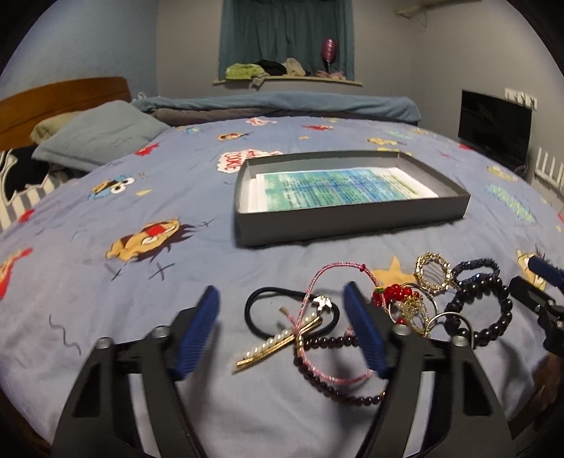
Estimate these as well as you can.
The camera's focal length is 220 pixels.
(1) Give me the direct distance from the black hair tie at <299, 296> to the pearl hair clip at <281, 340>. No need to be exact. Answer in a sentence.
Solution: The vector from the black hair tie at <299, 296> to the pearl hair clip at <281, 340> has a length of 35 millimeters.
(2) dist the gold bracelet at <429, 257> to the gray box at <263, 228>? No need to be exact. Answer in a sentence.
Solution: The estimated distance from the gray box at <263, 228> to the gold bracelet at <429, 257> is 158 millimeters.
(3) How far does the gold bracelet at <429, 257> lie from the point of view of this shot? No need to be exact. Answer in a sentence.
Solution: The distance from the camera to the gold bracelet at <429, 257> is 167 millimeters.
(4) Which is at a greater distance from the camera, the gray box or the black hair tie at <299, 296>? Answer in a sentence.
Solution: Of the gray box and the black hair tie at <299, 296>, the one sitting further away is the gray box.
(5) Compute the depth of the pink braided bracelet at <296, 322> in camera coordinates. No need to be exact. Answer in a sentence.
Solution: The scene depth at the pink braided bracelet at <296, 322> is 131 millimeters.
